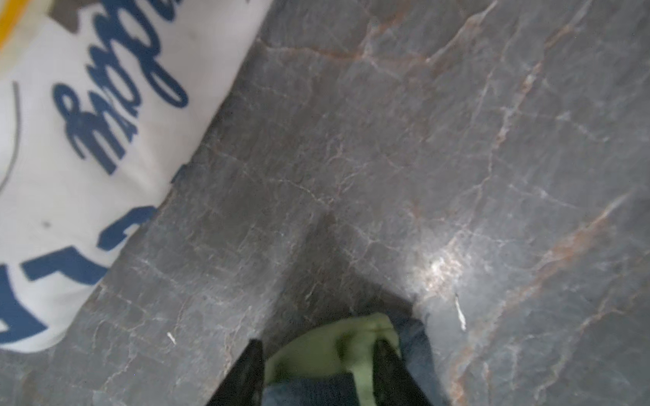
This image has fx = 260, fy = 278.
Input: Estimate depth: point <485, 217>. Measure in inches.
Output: 3.8 in
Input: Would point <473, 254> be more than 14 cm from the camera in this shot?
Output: no
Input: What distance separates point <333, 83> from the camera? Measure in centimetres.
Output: 8.8 cm
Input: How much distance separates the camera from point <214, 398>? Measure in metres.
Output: 0.066 m
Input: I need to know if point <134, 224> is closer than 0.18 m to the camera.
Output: yes
